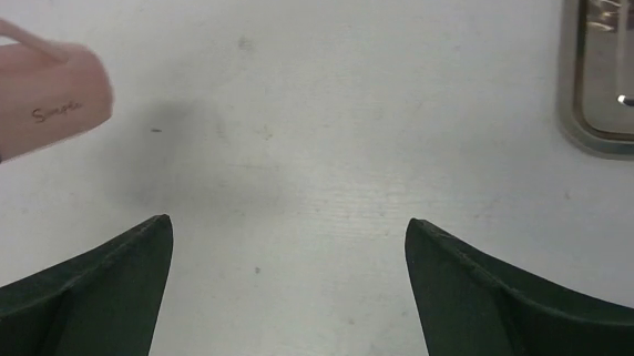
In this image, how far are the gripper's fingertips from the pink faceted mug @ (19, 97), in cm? 24.8
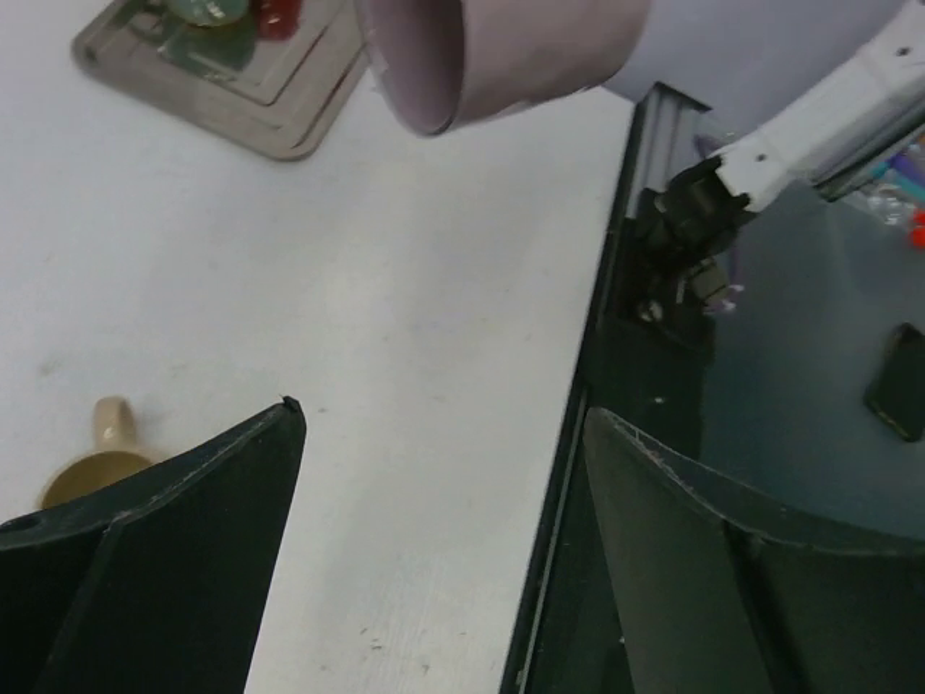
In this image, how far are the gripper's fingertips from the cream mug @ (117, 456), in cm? 32.6
